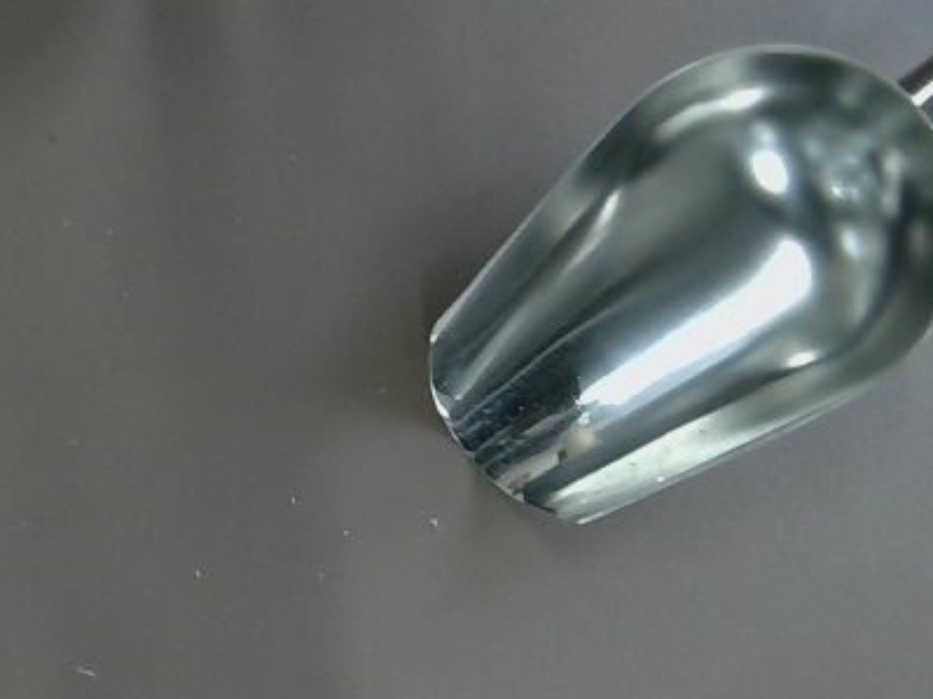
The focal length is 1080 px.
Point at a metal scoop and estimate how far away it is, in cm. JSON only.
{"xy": [740, 258], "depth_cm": 29.8}
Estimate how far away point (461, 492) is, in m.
0.329
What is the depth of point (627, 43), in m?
0.329
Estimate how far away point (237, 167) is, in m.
0.339
